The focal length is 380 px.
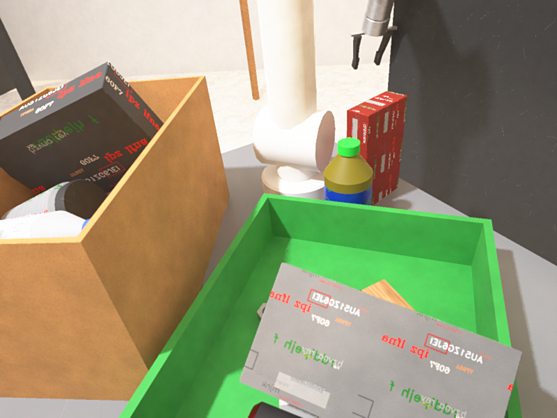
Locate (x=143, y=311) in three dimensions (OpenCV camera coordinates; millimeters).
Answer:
(-126, 95, 354)

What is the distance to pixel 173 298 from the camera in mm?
424

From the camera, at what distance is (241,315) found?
47.1 cm

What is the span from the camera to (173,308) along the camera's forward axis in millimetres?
422

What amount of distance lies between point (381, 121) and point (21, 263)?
0.465 metres

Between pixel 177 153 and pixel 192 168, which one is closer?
pixel 177 153

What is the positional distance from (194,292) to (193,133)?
211 millimetres

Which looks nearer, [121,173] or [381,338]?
[381,338]

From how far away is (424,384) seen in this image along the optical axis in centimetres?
26.3

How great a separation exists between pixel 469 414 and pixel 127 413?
261 mm

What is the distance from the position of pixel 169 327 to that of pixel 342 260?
0.809 ft

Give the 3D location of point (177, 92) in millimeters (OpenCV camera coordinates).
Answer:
(-155, -180, 583)

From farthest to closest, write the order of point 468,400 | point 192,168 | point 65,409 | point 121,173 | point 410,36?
1. point 410,36
2. point 121,173
3. point 192,168
4. point 65,409
5. point 468,400

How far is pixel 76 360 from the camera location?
1.174ft

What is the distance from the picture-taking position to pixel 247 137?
2.491 metres

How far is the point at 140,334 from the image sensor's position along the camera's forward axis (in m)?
0.346

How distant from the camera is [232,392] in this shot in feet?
1.284
